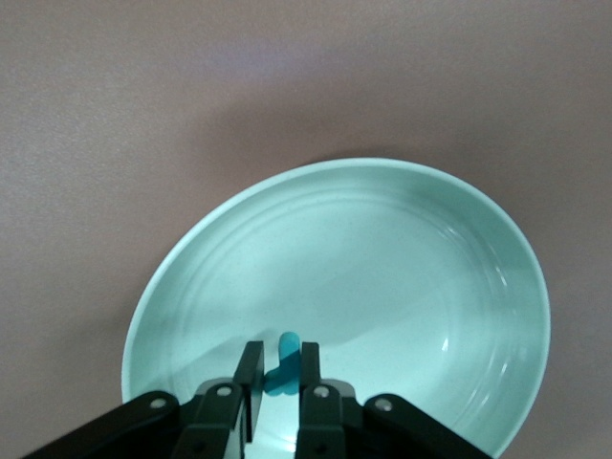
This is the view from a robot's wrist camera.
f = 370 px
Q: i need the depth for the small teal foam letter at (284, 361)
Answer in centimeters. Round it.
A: The depth is 15 cm.
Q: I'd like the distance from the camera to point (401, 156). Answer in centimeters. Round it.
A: It's roughly 17 cm from the lens.
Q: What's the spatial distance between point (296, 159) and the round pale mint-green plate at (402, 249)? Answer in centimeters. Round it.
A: roughly 7 cm
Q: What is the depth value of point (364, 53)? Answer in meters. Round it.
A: Depth: 0.16 m.
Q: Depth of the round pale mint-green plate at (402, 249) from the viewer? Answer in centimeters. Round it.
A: Looks like 18 cm.
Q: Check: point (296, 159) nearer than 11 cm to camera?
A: no
